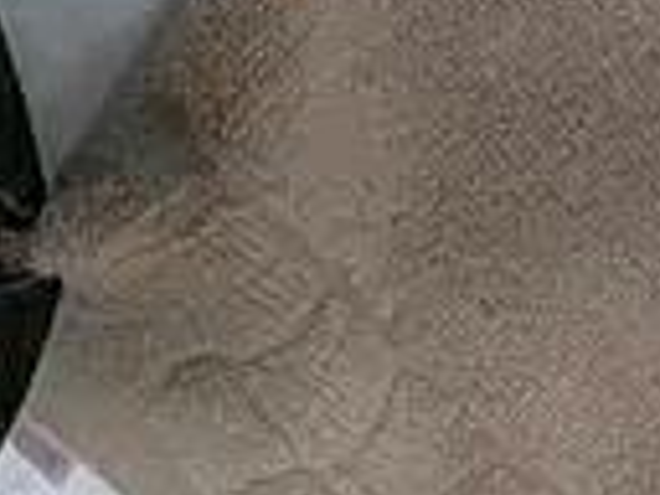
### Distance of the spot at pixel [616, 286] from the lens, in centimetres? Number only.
21.1

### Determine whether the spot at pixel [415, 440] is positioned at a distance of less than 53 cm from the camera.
yes

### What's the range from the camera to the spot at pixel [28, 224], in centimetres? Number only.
19.7

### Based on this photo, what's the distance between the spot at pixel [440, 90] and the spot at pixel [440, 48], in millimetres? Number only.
8

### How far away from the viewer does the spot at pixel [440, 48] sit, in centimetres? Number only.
19.2

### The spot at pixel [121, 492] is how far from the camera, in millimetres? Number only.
222

